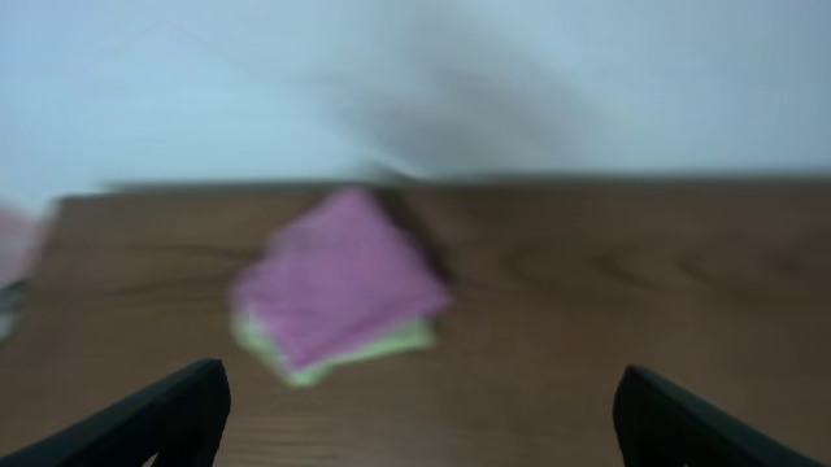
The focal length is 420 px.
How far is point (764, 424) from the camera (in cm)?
41.0
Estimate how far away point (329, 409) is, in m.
0.45
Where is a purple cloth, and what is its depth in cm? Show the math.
Pixel: (342, 283)
Edge pixels: (270, 335), (407, 236)
Apparent size = √((407 - 270)² + (335 - 236)²) = 169 px
Physical size ≈ 15.8 cm
Depth = focal length × physical size / apparent size = 420 × 15.8 / 169 = 39.3 cm
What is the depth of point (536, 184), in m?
0.53
